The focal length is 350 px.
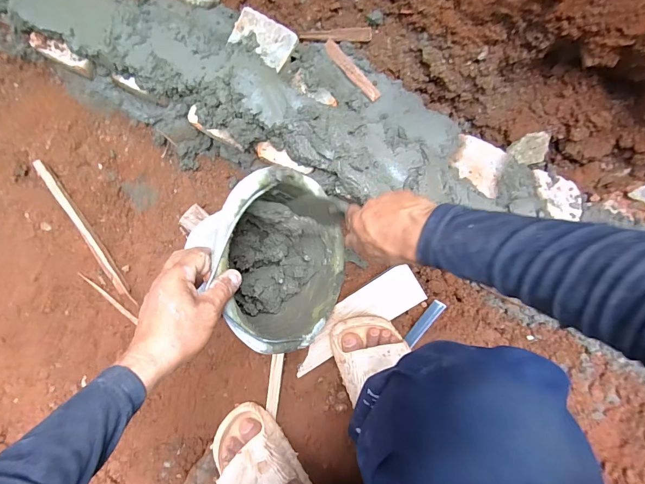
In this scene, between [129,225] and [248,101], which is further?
[129,225]

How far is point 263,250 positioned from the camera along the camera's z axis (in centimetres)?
57.0

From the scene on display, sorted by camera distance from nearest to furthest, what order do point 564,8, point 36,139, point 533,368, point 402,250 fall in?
point 533,368 < point 402,250 < point 564,8 < point 36,139

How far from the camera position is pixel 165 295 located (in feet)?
1.059

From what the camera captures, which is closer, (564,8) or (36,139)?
(564,8)

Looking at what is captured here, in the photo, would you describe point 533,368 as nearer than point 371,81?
Yes

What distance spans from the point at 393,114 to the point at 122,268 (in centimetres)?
55.2

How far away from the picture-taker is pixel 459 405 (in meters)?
0.199

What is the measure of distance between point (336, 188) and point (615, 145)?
471mm

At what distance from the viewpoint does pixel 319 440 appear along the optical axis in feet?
1.975

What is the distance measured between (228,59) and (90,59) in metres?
0.236

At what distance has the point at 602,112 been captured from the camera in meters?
0.576

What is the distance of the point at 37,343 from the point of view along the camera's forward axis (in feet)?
1.909

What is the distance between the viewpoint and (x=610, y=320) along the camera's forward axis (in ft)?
0.810

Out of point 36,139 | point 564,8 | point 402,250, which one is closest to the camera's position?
point 402,250

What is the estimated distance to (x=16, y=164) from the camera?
60.3 cm

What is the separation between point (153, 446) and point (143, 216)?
0.425 metres

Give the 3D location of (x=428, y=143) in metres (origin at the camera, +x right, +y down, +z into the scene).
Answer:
(0.181, -0.170, 0.623)

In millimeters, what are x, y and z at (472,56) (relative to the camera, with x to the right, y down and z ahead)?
(229, -286, 569)

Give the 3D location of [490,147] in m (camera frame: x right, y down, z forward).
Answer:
(0.289, -0.163, 0.633)

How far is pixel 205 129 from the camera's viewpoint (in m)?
0.592

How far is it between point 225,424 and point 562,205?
2.294ft

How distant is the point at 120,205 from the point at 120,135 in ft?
0.419
